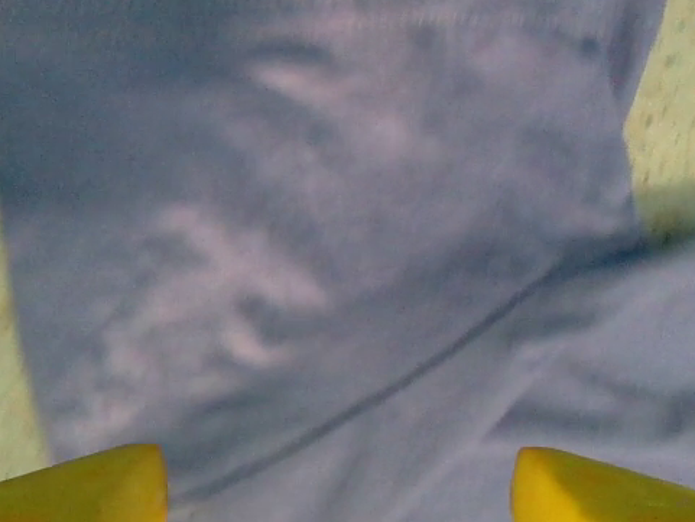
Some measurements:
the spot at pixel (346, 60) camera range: 143 millimetres
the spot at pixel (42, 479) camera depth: 75 millimetres
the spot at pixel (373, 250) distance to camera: 157 millimetres
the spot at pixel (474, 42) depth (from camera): 152 millimetres
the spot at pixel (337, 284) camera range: 155 millimetres
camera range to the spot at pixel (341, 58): 143 millimetres
